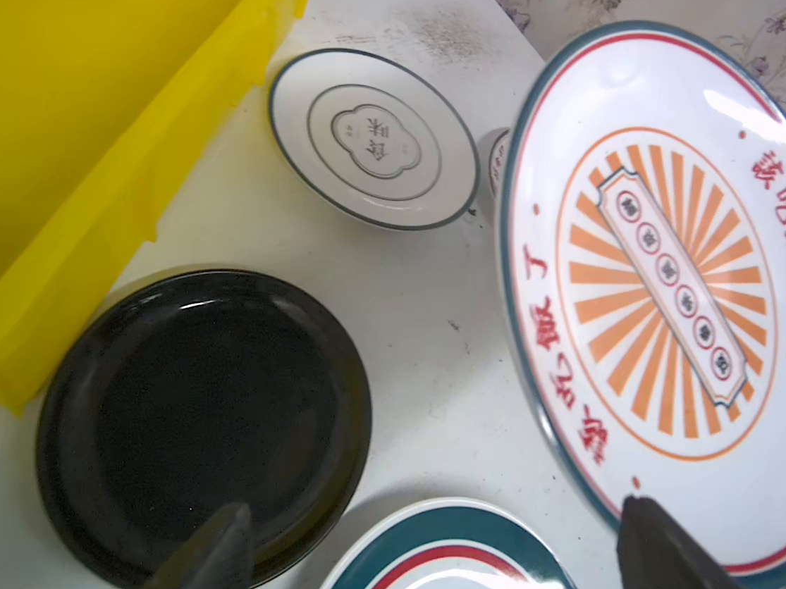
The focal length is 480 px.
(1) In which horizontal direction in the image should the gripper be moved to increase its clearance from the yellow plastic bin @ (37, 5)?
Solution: Right.
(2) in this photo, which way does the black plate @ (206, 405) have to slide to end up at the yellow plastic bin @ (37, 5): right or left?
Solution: Left.
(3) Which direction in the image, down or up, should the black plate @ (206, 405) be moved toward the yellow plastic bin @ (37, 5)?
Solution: Up.
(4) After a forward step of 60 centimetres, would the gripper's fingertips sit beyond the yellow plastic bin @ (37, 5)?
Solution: Yes.
